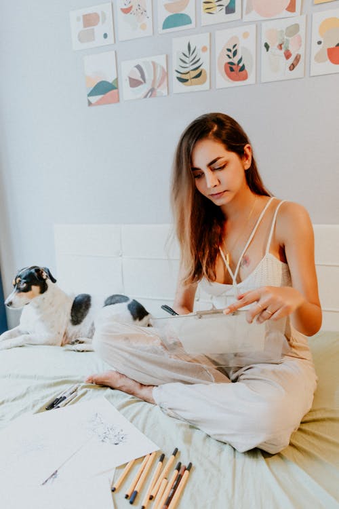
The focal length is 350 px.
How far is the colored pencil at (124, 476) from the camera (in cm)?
71.6
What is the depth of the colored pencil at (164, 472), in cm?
71.8
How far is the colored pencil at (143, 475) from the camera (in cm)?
71.0
